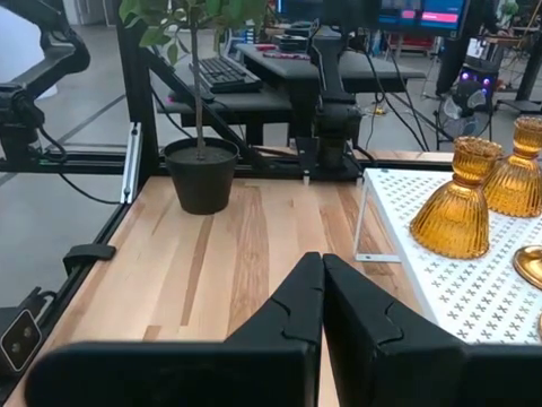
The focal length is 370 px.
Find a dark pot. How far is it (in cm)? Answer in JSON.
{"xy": [202, 176], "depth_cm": 55.8}
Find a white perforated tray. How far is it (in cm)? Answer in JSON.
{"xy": [479, 300], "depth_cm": 26.2}
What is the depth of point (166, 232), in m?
0.56
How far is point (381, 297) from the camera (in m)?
0.07
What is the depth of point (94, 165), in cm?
71.1
